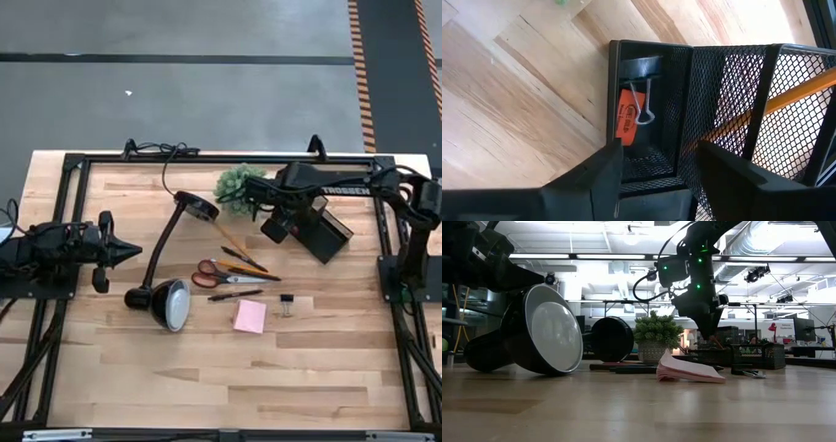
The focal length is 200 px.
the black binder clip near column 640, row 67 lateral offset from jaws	left: 1.3 centimetres
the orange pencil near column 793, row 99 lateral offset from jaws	right: 7.2 centimetres
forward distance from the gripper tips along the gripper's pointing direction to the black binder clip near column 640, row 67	6.6 centimetres
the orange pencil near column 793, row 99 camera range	10.9 centimetres
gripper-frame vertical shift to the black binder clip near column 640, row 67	up: 3.2 centimetres
